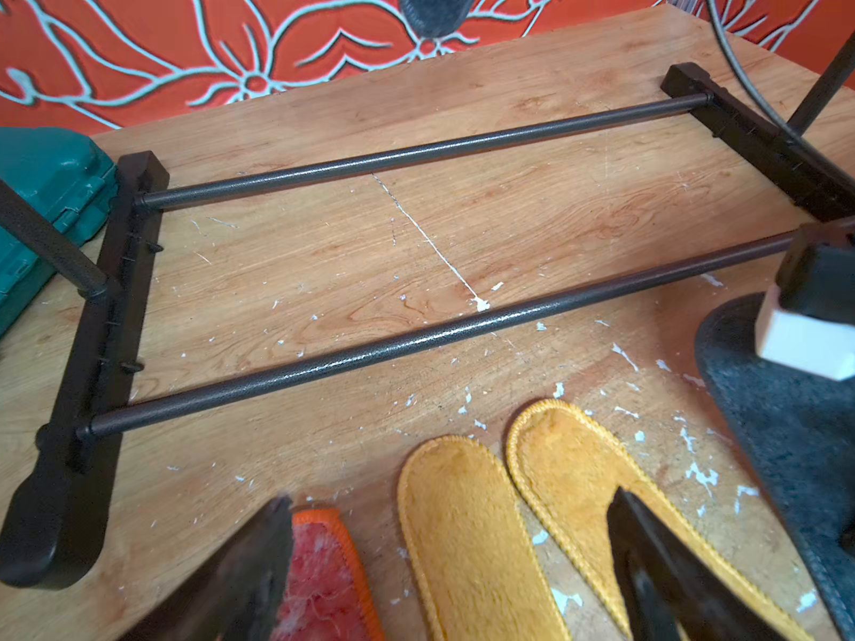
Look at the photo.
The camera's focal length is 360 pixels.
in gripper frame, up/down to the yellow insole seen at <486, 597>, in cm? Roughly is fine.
Down 10 cm.
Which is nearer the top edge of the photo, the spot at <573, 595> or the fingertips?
The fingertips.
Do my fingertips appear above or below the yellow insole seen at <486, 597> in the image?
Above.
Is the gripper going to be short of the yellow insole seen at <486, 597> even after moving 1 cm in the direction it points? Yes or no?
Yes.
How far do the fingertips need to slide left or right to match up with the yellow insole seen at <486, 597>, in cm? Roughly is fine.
Right 2 cm.
